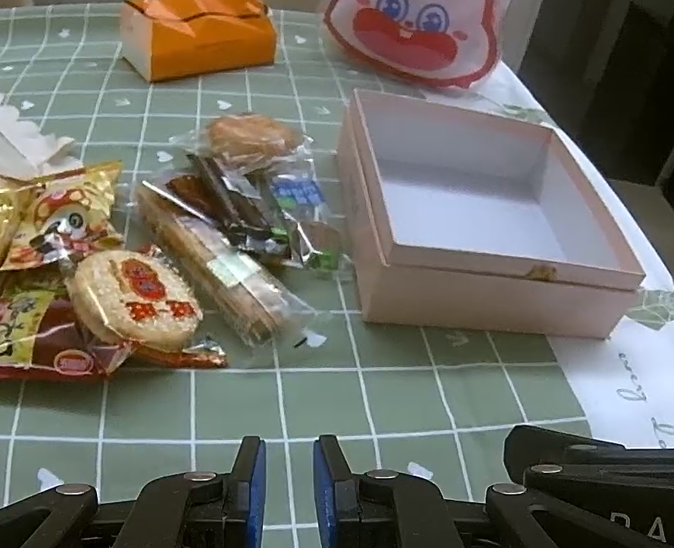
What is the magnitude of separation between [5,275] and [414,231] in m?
0.31

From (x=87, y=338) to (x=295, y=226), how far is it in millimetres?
170

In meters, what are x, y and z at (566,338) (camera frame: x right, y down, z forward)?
(0.171, 0.045, 0.406)

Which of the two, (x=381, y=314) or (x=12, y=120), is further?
(x=12, y=120)

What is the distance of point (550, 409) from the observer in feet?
1.16

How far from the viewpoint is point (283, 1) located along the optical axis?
47.43 inches

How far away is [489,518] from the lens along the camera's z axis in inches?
3.57

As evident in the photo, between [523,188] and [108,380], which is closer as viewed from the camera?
[108,380]

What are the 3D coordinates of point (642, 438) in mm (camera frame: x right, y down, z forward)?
(214, 109, 350)

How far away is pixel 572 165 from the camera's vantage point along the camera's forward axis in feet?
1.56

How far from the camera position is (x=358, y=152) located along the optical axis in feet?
1.40

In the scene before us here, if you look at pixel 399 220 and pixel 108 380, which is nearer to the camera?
pixel 108 380

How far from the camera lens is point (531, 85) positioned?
2.77 m

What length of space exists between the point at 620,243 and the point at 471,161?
0.550 ft

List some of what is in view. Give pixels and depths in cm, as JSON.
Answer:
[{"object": "open pink box", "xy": [478, 216], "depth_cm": 49.1}, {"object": "round rice cracker", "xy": [136, 301], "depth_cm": 31.3}, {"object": "orange tissue box", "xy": [198, 33], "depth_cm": 54.9}, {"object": "rabbit-face pouch", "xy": [412, 6], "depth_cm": 59.7}]

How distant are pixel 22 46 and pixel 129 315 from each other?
0.50 metres

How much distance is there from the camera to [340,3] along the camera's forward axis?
0.63m

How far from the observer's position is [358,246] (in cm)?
40.0
